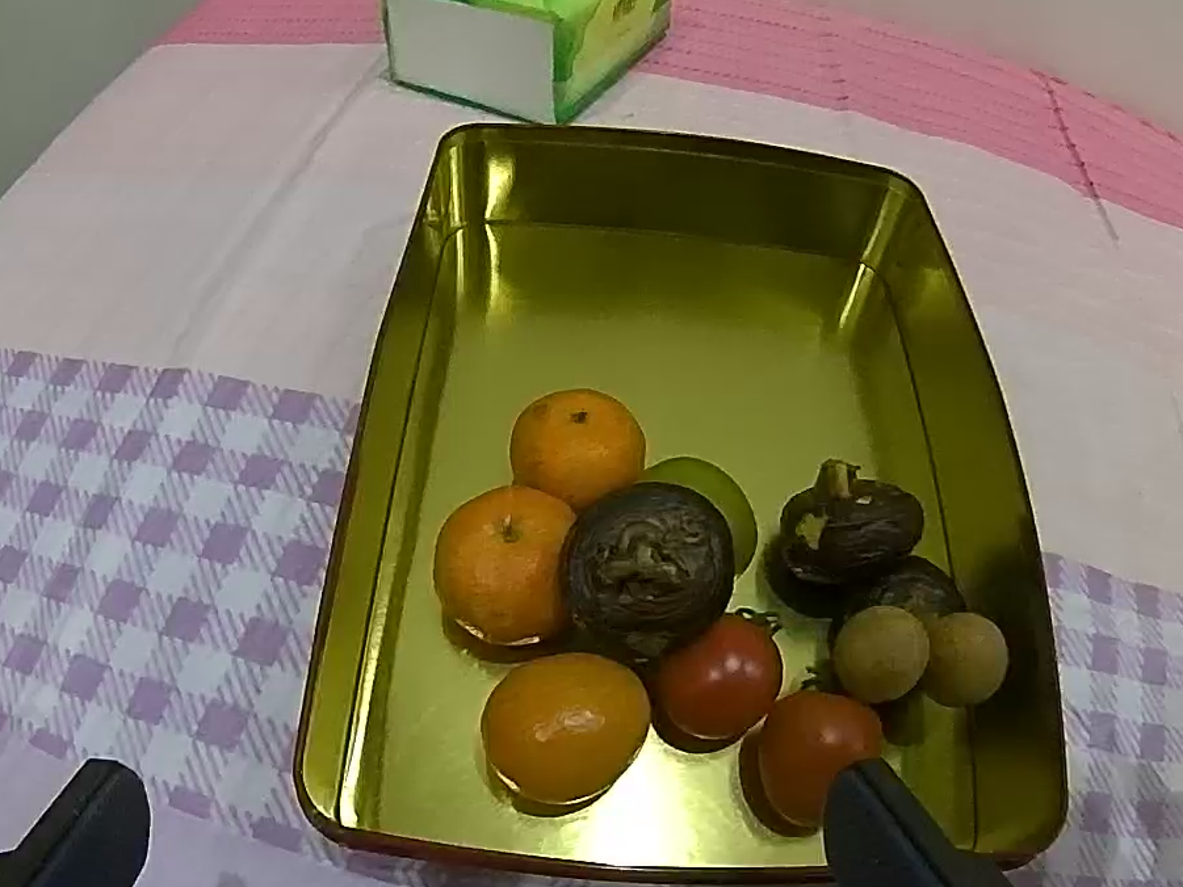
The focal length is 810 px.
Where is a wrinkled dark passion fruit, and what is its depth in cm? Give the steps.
Pixel: (647, 568)
Edge pixels: (618, 657), (676, 484)
Span in pixels = sqrt((676 - 618)^2 + (657 - 484)^2) = 182 px
True span ≈ 4.2 cm
Distance = focal length * true span / span in pixels = 810 * 4.2 / 182 = 18.7 cm
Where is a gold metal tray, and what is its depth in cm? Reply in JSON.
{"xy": [755, 270], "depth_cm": 28.5}
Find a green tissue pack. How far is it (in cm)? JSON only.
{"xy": [531, 16], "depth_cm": 29.3}
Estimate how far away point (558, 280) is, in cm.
28.5
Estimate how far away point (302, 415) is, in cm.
26.1
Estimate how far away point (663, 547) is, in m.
0.176
